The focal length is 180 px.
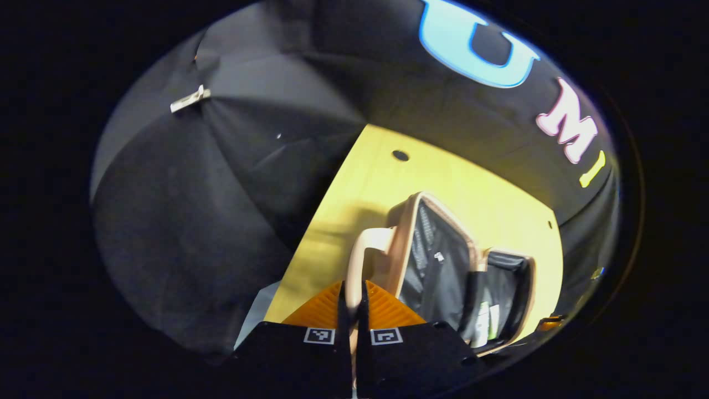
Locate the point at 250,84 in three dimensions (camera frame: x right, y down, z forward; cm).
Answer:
(-24.4, -31.6, 26.9)

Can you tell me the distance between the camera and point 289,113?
0.41 meters

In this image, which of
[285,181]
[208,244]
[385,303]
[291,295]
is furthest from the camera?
[285,181]

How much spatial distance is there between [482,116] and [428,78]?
189 mm

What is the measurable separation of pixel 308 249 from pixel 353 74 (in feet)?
1.68

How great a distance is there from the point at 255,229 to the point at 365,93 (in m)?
0.59

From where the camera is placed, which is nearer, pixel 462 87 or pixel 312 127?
pixel 462 87

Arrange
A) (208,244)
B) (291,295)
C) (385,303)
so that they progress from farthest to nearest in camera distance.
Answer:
1. (208,244)
2. (291,295)
3. (385,303)

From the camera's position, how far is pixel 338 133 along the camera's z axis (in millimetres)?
564

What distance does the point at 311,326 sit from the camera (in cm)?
6.8

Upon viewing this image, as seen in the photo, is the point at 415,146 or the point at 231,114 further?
the point at 415,146

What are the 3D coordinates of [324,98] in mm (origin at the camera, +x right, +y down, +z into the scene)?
(-86, -348, 433)

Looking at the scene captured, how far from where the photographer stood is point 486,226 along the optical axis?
15.86 inches

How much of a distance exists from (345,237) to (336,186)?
5.71 inches

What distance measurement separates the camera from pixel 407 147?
54.8 cm

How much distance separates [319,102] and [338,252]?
1.507 feet

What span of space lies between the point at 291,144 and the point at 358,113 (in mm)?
249

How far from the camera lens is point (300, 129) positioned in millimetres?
481

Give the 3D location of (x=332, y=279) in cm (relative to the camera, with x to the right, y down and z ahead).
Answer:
(-3.9, 15.6, 29.1)

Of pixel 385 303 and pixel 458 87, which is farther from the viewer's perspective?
pixel 458 87

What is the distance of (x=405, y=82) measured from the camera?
0.34m

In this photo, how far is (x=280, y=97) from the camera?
35.7 centimetres

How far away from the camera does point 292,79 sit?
333 millimetres
